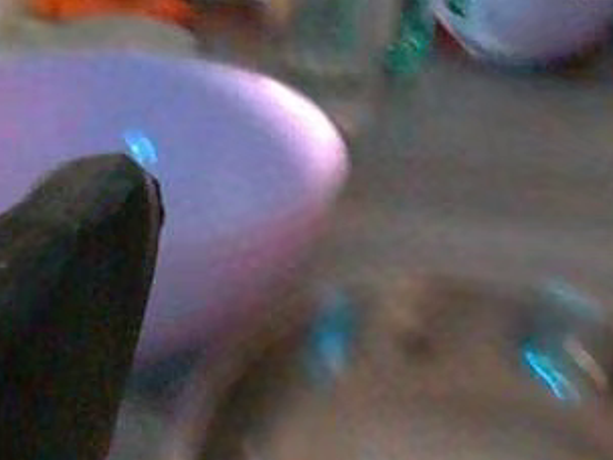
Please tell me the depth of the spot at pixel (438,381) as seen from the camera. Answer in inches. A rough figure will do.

9 in.

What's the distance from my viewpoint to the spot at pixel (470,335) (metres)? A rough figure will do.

0.23 m.

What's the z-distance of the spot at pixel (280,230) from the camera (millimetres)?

218 mm.

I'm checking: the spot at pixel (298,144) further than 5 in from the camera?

Yep.

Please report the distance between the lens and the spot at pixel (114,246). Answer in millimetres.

84 mm.

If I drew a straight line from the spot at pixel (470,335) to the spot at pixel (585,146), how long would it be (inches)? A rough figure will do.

9 in.

